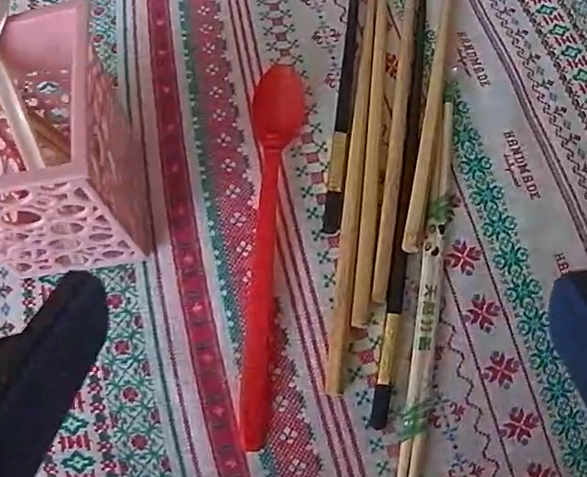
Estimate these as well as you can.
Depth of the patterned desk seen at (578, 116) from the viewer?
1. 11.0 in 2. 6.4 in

1

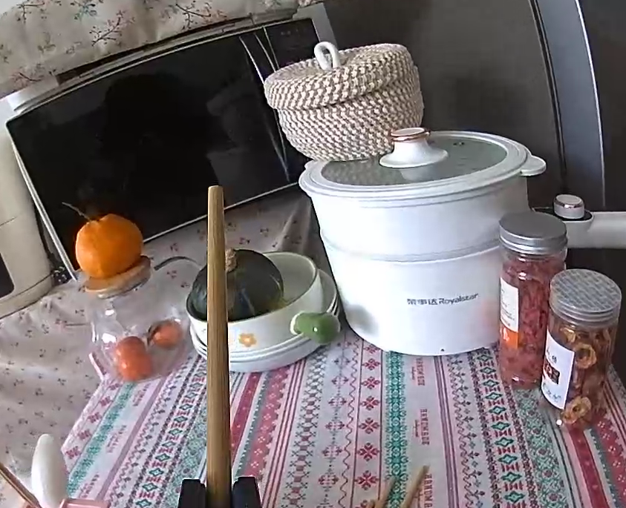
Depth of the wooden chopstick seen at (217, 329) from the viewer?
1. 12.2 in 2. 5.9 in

2

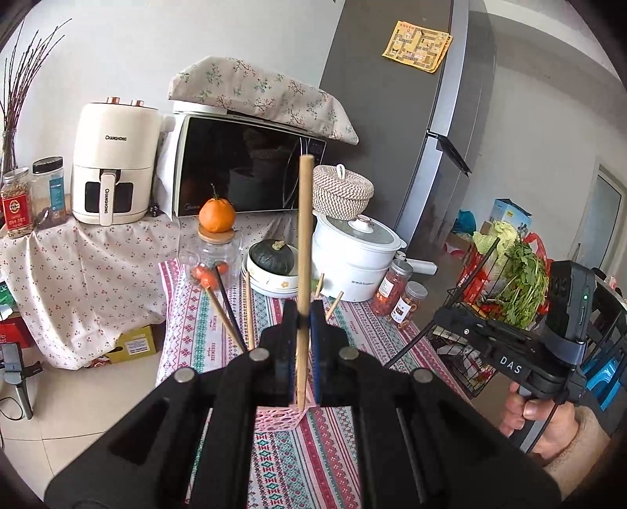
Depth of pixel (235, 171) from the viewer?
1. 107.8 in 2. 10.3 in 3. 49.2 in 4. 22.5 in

4

